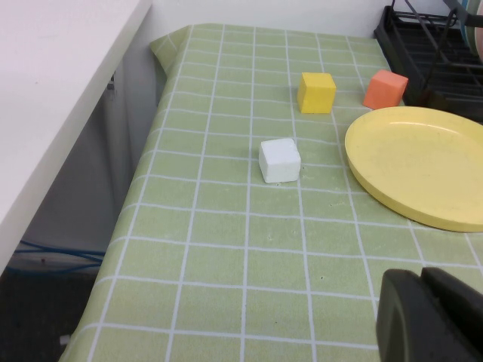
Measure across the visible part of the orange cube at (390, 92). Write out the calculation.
True size ≈ 4.2 cm
Edge pixels: (369, 85), (402, 97)
Apparent size = √((402 − 369)² + (97 − 85)²) = 35 px
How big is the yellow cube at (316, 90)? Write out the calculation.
True size ≈ 4.7 cm
Edge pixels: (316, 113), (317, 73)
Apparent size = √((317 − 316)² + (113 − 73)²) = 40 px
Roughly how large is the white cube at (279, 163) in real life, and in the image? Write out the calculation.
True size ≈ 4.3 cm
Edge pixels: (277, 140), (282, 182)
Apparent size = √((282 − 277)² + (182 − 140)²) = 42 px
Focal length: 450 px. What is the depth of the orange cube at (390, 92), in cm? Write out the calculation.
Distance = focal length × true size / apparent size = 450 × 4.2 / 35 = 54.0 cm
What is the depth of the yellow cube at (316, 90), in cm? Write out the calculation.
Distance = focal length × true size / apparent size = 450 × 4.7 / 40 = 52.9 cm
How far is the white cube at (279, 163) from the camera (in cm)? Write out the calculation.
Distance = focal length × true size / apparent size = 450 × 4.3 / 42 = 46.1 cm
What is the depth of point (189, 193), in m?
0.436
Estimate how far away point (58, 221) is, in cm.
118.3
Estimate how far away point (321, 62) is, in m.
0.690
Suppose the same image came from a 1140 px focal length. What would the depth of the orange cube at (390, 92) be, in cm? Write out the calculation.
Distance = focal length × true size / apparent size = 1140 × 4.2 / 35 = 136.8 cm
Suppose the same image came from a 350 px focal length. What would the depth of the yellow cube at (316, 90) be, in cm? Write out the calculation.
Distance = focal length × true size / apparent size = 350 × 4.7 / 40 = 41.1 cm
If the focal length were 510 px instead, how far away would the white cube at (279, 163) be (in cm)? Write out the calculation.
Distance = focal length × true size / apparent size = 510 × 4.3 / 42 = 52.2 cm
